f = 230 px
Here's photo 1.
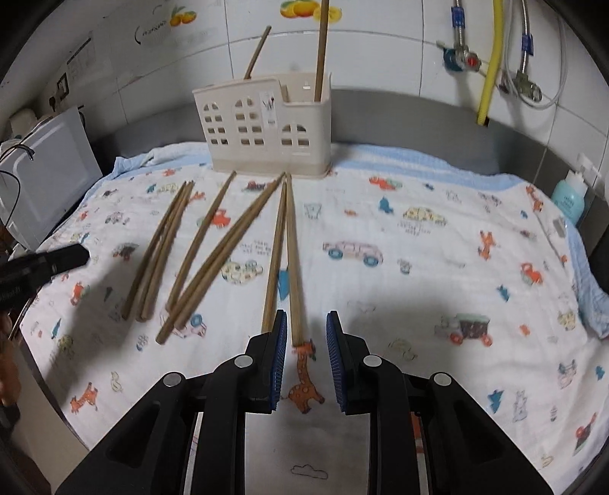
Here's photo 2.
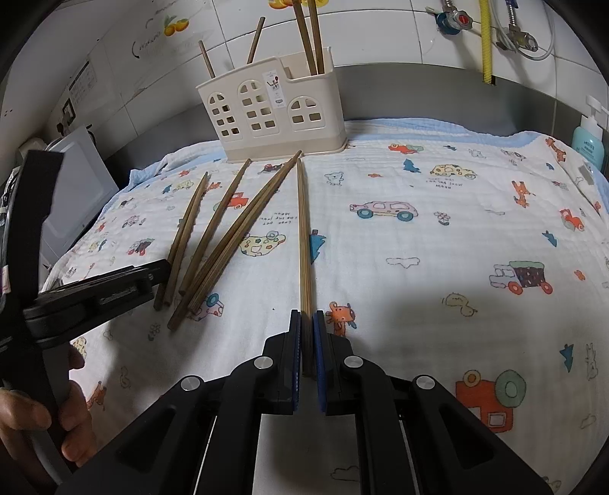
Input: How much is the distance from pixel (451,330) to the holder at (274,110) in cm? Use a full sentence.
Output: The 3D distance between pixel (451,330) and the holder at (274,110) comes to 29.5 centimetres.
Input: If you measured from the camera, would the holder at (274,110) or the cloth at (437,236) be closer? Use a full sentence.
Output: Checking the holder at (274,110) against the cloth at (437,236), the one with less depth is the cloth.
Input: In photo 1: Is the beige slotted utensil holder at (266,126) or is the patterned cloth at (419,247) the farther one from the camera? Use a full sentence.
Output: Comparing the patterned cloth at (419,247) and the beige slotted utensil holder at (266,126), the more distant object is the beige slotted utensil holder.
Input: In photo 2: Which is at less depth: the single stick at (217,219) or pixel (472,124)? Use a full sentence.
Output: Looking at the single stick at (217,219) and pixel (472,124), what sits nearer the lens is the single stick at (217,219).
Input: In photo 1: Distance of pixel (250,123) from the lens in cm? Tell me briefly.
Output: The camera sees pixel (250,123) at a depth of 26.5 centimetres.
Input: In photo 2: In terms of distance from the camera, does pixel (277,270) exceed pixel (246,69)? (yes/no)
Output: no
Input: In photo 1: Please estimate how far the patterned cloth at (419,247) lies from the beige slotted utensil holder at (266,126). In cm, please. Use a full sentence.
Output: Taking depth into account, the patterned cloth at (419,247) and the beige slotted utensil holder at (266,126) are 23.2 centimetres apart.
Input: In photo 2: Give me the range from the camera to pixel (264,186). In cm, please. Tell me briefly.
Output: The distance from the camera to pixel (264,186) is 24.3 centimetres.
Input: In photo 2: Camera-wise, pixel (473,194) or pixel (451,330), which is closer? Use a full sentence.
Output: Looking at pixel (473,194) and pixel (451,330), the camera sits closer to pixel (451,330).
